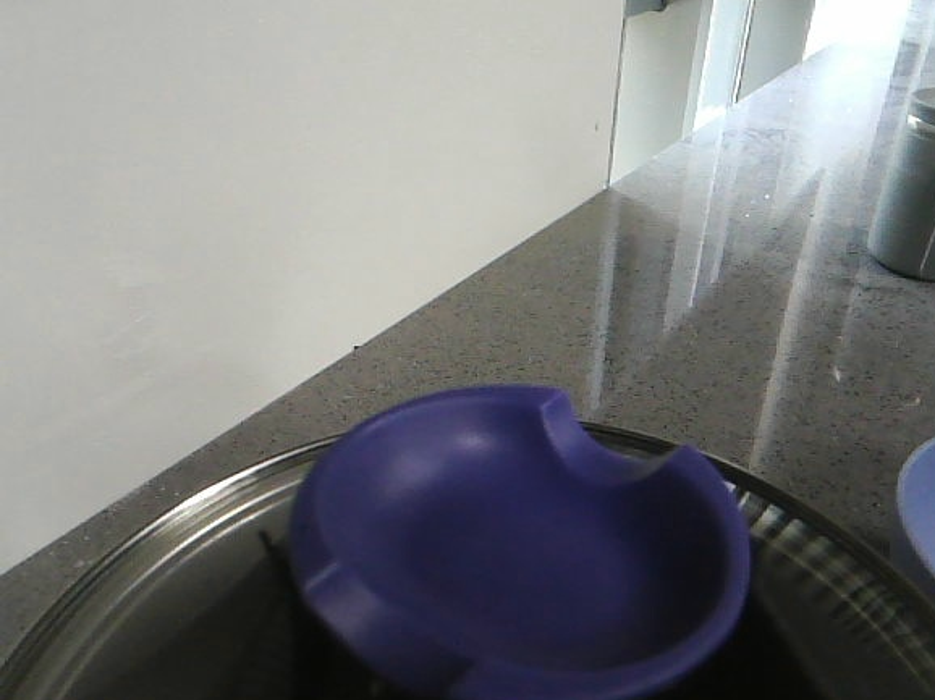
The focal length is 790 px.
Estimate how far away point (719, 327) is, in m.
0.53
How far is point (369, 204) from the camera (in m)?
0.45
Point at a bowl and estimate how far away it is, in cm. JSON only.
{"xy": [508, 565], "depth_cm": 11.2}
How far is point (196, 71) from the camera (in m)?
0.33
